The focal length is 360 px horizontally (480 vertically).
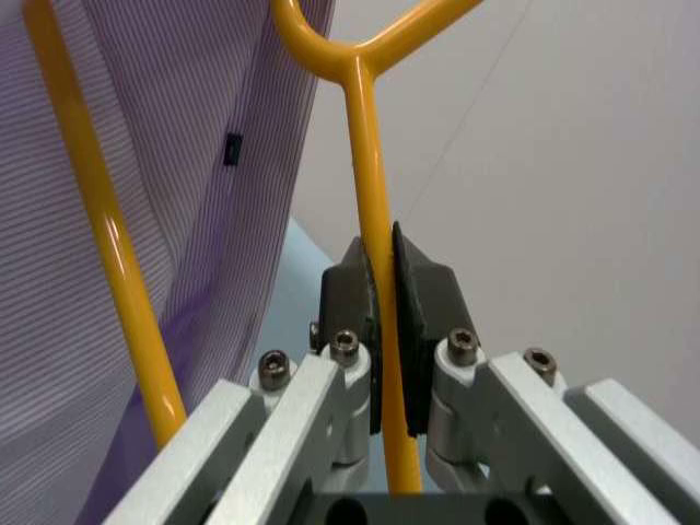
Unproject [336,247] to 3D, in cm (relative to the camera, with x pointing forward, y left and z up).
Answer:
(70.2, 2.1, 2.5)

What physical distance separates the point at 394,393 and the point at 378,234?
0.041m

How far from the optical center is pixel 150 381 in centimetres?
11.5

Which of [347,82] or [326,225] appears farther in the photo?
[326,225]

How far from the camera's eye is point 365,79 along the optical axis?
12.4cm

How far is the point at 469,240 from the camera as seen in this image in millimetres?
603

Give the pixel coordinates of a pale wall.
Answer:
(568, 164)

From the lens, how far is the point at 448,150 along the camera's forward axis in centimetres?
62.5

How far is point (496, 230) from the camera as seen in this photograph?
58.8 cm

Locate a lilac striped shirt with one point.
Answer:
(193, 114)

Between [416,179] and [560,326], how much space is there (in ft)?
0.963

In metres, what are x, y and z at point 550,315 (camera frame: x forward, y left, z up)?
(0.549, -0.316, -0.059)

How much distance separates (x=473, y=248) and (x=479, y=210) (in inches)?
1.96

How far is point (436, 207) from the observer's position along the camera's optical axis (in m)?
0.628

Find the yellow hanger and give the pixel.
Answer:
[362,141]

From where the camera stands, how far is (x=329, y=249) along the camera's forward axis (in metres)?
0.706

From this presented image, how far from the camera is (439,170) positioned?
630 millimetres
